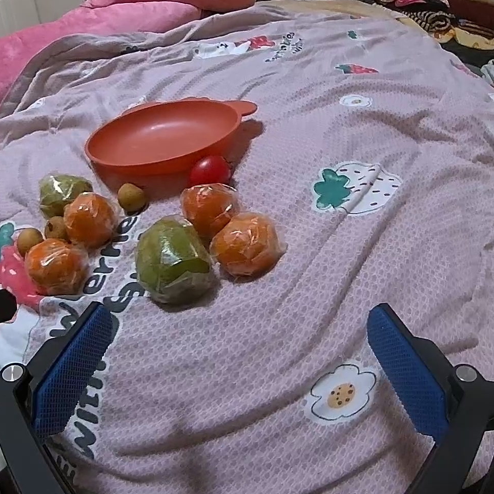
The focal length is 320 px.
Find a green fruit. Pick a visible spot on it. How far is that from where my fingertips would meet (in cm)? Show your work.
Where the fingertips would meet: at (242, 305), depth: about 12.9 cm
Green fruit: at (172, 264), depth: about 16.3 cm
Forward = object depth - fingertip depth = 16.3 - 12.9 = 3.4 cm
Right of the fingertips: about -3.7 cm
Down from the fingertips: about -1.3 cm
Total distance = sqrt(forward^2 + right^2 + down^2) = sqrt(3.4^2 + (-3.7)^2 + (-1.3)^2) = 5.2 cm
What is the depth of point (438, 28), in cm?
107.9
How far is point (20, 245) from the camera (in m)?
0.21
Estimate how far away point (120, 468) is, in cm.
11.8
